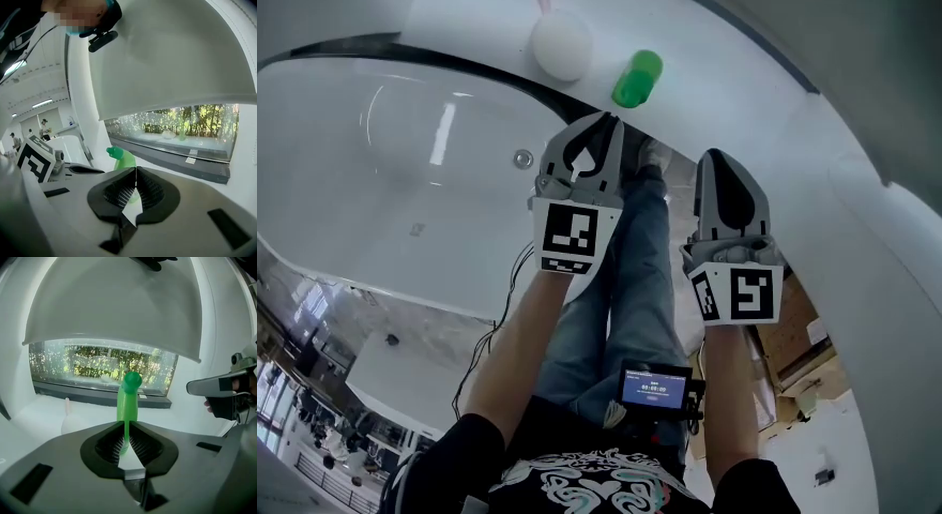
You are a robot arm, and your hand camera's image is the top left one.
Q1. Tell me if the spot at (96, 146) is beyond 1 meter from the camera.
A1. no

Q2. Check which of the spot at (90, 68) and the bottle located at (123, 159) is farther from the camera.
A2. Looks like the spot at (90, 68).

